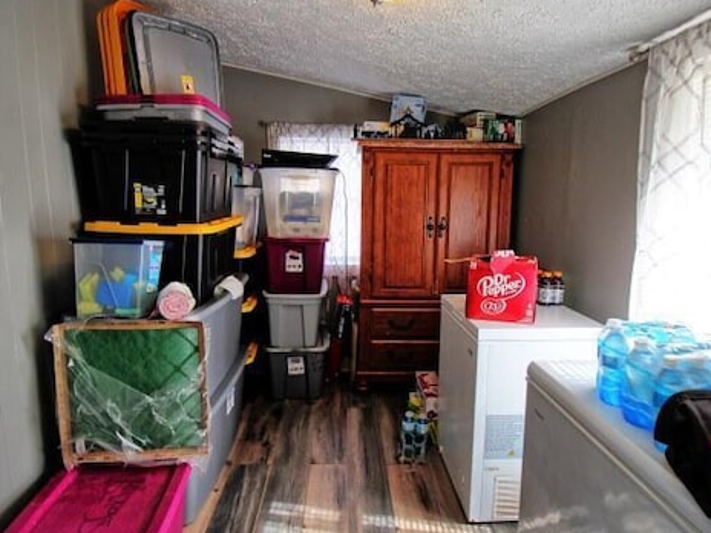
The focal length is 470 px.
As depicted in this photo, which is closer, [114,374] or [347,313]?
[114,374]

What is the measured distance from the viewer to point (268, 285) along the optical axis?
121 inches

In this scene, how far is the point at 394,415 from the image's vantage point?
2.93 meters

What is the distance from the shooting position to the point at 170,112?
180 cm

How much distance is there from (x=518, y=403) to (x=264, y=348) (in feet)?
5.95

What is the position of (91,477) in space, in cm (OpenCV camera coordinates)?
(-86, 69, 154)

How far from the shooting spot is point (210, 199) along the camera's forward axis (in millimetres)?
2026

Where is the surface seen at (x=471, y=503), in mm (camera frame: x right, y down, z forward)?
(480, 980, 1907)

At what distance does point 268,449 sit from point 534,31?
7.50 ft

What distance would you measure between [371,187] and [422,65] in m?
0.81

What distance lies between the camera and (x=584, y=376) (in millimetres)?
1338

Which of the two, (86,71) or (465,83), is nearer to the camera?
(86,71)

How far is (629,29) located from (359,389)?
98.4 inches

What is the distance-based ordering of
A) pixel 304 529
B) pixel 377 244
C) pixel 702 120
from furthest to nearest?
pixel 377 244 → pixel 304 529 → pixel 702 120

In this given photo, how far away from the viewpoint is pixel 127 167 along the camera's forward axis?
1.78m

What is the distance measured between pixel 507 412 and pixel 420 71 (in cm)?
184

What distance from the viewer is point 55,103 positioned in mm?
1697

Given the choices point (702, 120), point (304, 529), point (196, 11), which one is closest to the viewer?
point (702, 120)

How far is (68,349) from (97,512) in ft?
1.65

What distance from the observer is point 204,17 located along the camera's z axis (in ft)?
7.89

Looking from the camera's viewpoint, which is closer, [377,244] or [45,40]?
[45,40]

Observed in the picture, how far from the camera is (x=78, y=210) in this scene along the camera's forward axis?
6.03ft

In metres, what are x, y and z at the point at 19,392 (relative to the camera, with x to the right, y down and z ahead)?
(-1.03, 0.39, 1.46)
